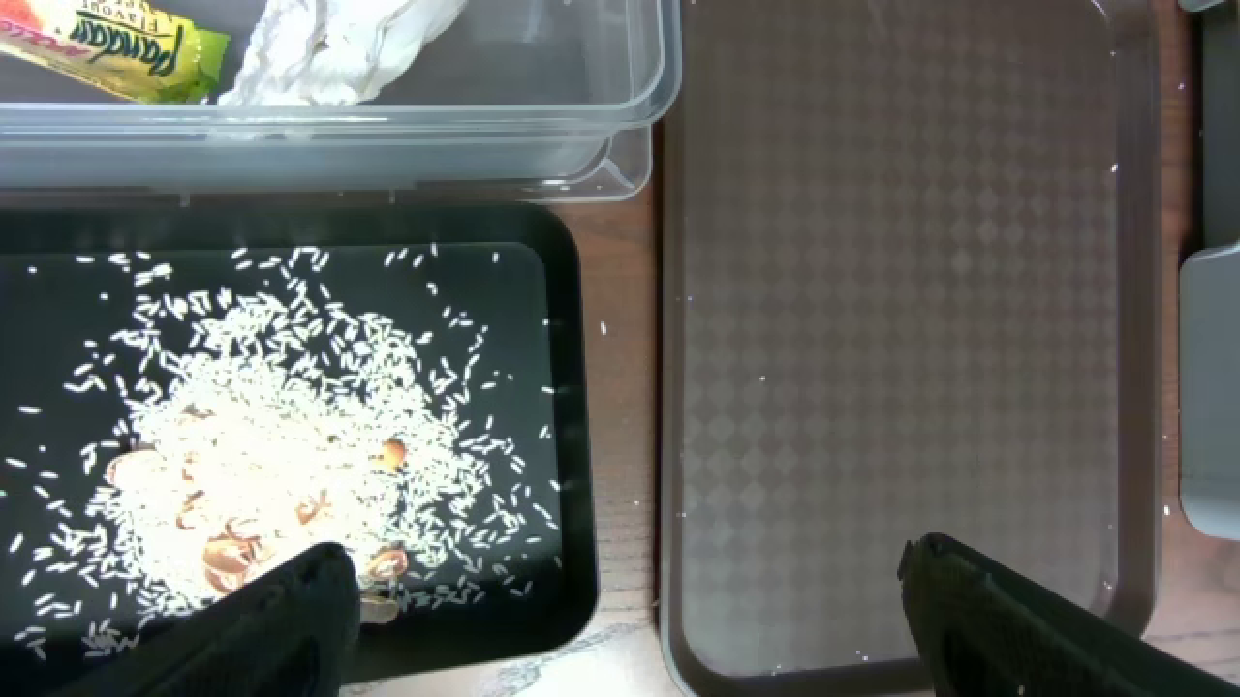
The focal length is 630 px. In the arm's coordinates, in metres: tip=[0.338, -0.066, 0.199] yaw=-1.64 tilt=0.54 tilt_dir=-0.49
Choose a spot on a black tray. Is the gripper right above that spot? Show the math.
Black tray: pixel (518, 293)
Where the gripper would land: (519, 436)
Offset right in the picture ≈ -0.001 m
Offset up in the picture ≈ 0.067 m
Picture right, in the arm's axes = (cos(yaw), sin(yaw)) = (cos(-1.64), sin(-1.64)) = (-0.069, -0.998)
Picture up, in the arm's axes = (-sin(yaw), cos(yaw)) = (0.998, -0.069)
Move = offset right × picture right + offset up × picture up = -0.001 × (-0.069, -0.998) + 0.067 × (0.998, -0.069) = (0.067, -0.004) m
New position = tip + move = (0.338, -0.066) + (0.067, -0.004) = (0.405, -0.070) m
Distance to move = √(0.067² + (-0.004)²) = 0.067 m
Lined up (within 0.02 m)? 0.067 ≥ 0.02, so no
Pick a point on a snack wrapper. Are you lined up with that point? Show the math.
Snack wrapper: pixel (119, 45)
Where the gripper would land: (519, 436)
Offset right in the picture ≈ -0.158 m
Offset up in the picture ≈ 0.156 m
Picture right, in the arm's axes = (cos(yaw), sin(yaw)) = (cos(-1.64), sin(-1.64)) = (-0.069, -0.998)
Picture up, in the arm's axes = (-sin(yaw), cos(yaw)) = (0.998, -0.069)
Move = offset right × picture right + offset up × picture up = -0.158 × (-0.069, -0.998) + 0.156 × (0.998, -0.069) = (0.167, 0.147) m
New position = tip + move = (0.338, -0.066) + (0.167, 0.147) = (0.505, 0.081) m
Distance to move = √(0.167² + 0.147²) = 0.222 m
Lined up (within 0.02 m)? 0.222 ≥ 0.02, so no
